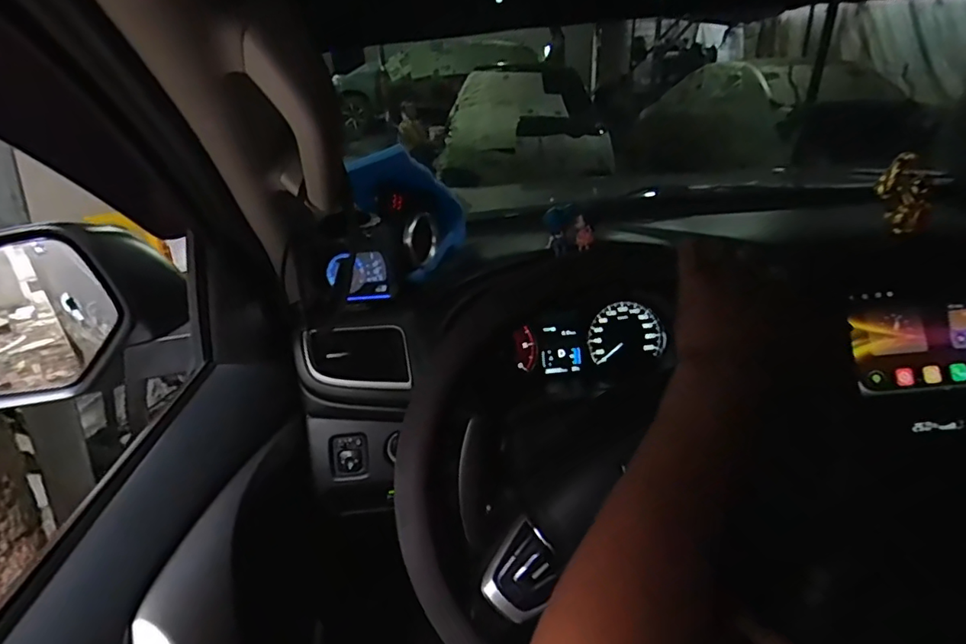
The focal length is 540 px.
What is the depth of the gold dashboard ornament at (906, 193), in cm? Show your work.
Edges: (903, 152), (903, 235)
Real size: about 8.9 cm
Apparent size = 235 - 152 = 83 px
Distance = focal length * real size / apparent size = 540 * 8.9 / 83 = 57.9 cm
